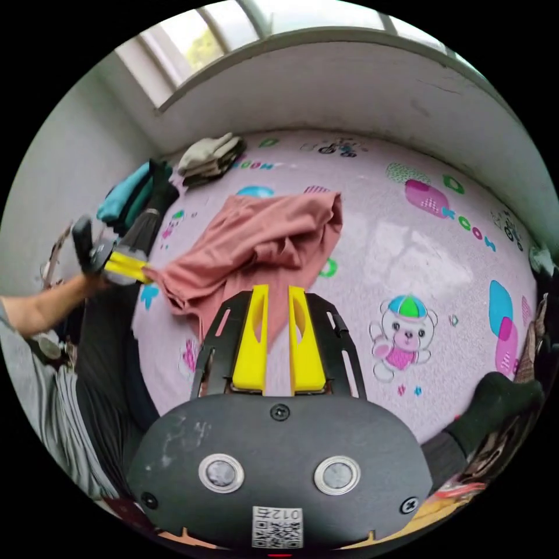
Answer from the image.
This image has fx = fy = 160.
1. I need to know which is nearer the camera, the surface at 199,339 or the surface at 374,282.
the surface at 374,282
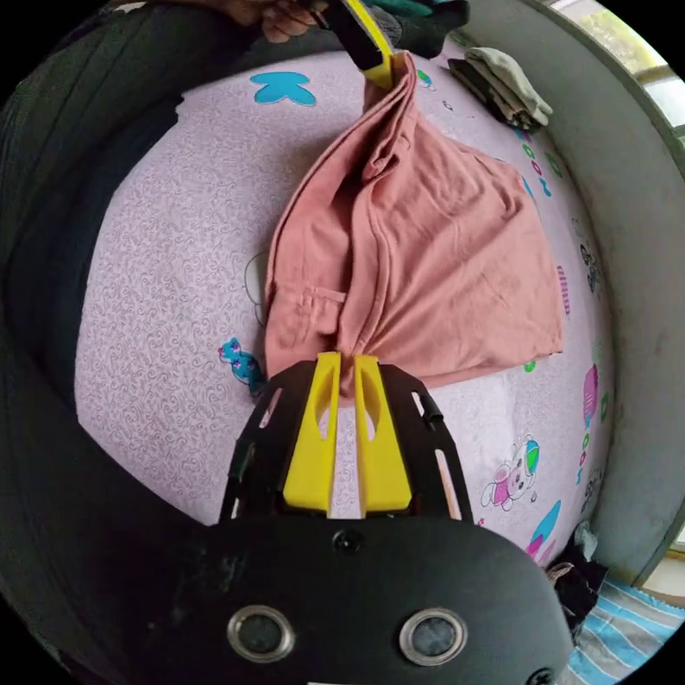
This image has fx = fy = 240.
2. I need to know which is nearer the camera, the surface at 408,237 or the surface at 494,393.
the surface at 408,237
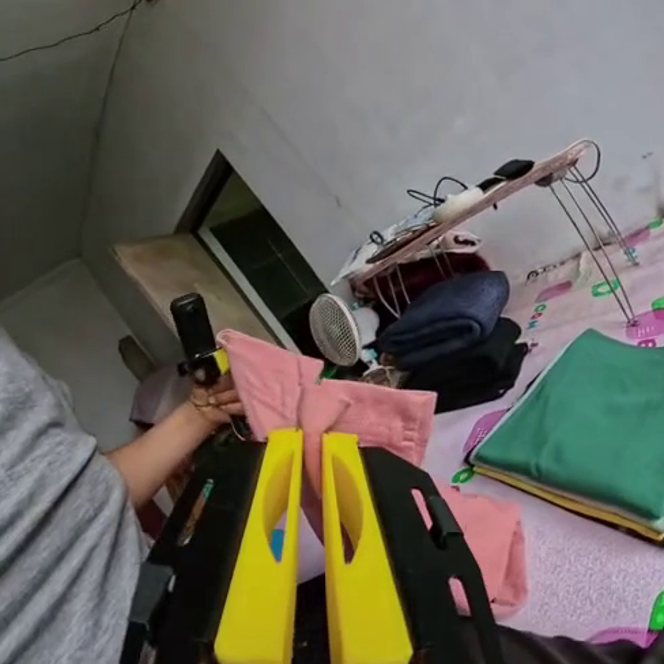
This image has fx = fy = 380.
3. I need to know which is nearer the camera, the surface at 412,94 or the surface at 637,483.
the surface at 637,483
